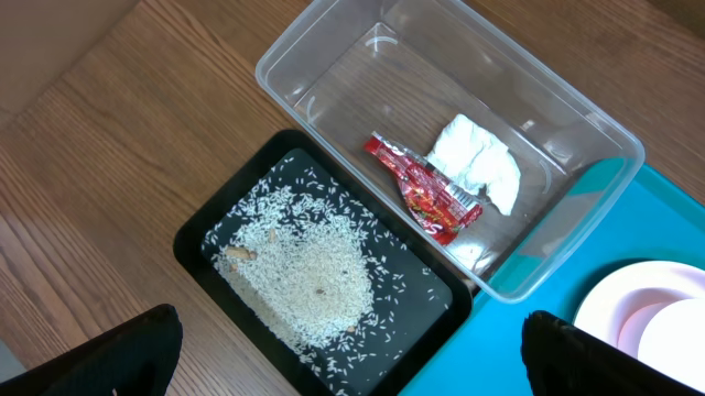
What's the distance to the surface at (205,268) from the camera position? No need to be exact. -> 404 millimeters
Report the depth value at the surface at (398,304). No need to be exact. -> 387 millimeters
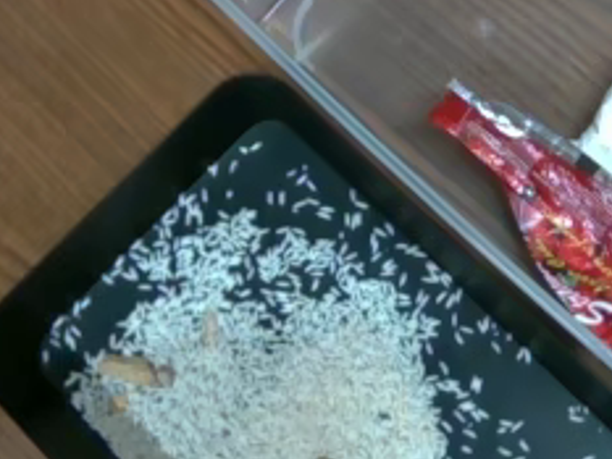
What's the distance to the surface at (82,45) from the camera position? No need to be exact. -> 455 millimeters
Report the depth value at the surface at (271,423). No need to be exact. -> 401 millimeters
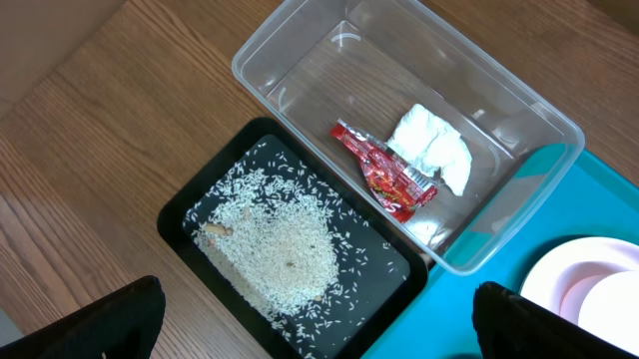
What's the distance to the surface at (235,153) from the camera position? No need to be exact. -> 402 millimeters
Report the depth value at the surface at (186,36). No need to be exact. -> 450 millimeters
